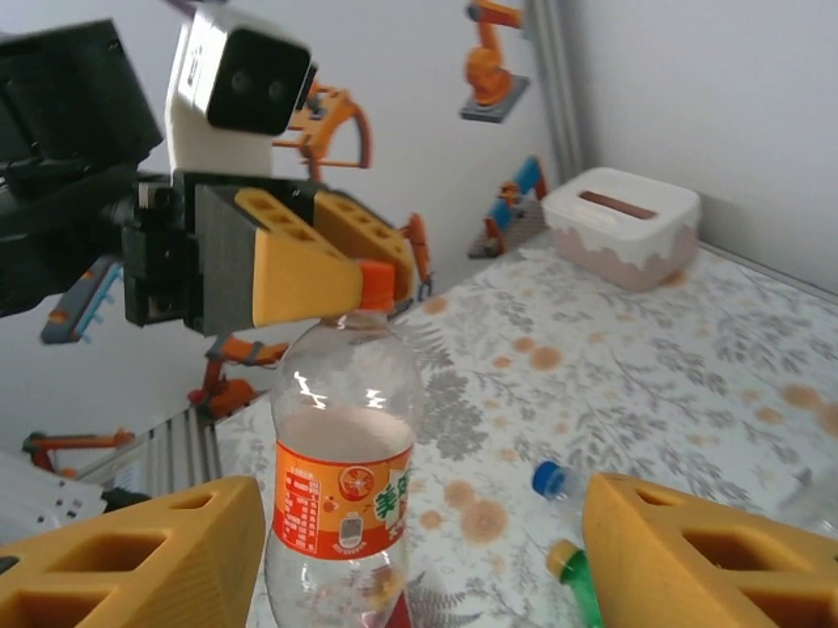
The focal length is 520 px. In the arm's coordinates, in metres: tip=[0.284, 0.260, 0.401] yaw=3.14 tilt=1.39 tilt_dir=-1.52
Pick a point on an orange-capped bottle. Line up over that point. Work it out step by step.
Orange-capped bottle: at (342, 457)
Where the gripper would land: below the image
Gap right in the image ≈ -0.052 m
Gap up in the image ≈ 0.068 m
Image right, in the arm's axes = (cos(yaw), sin(yaw)) = (cos(3.14), sin(3.14)) = (-1.000, 0.002)
Image up, in the arm's axes = (-sin(yaw), cos(yaw)) = (-0.002, -1.000)
Move = gap right * image right + gap up * image up = -0.052 * (-1.000, 0.002) + 0.068 * (-0.002, -1.000) = (0.052, -0.068) m
New position = tip + move = (0.284, 0.260) + (0.052, -0.068) = (0.336, 0.192) m
Length of the move = sqrt(0.052^2 + (-0.068)^2) = 0.086 m
Lined up already (within 0.02 m)? 0.086 >= 0.02, so no
